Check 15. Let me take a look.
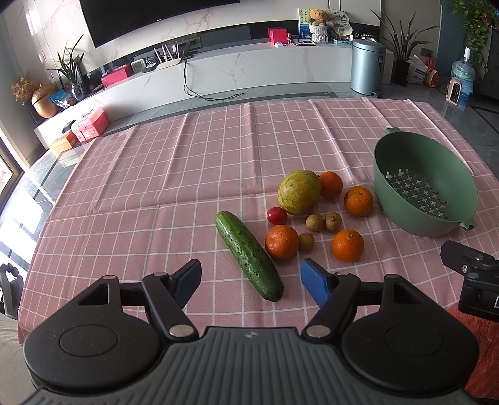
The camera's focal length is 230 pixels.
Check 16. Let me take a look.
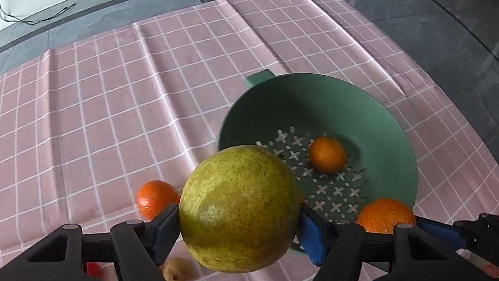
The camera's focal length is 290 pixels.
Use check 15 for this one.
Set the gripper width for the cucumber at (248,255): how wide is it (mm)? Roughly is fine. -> roughly 36 millimeters
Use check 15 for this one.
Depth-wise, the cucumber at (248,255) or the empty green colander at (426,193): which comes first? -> The cucumber.
